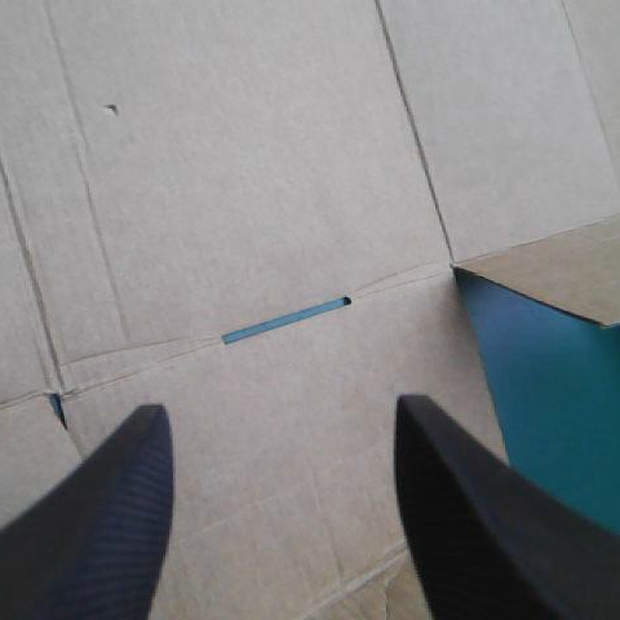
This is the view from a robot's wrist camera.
- Tell me which way, left or right, the TCP should go for the box at <231, 169>.
= left
- Distance of the box at <231, 169> from the lens? Use m. Just the number.
= 0.254
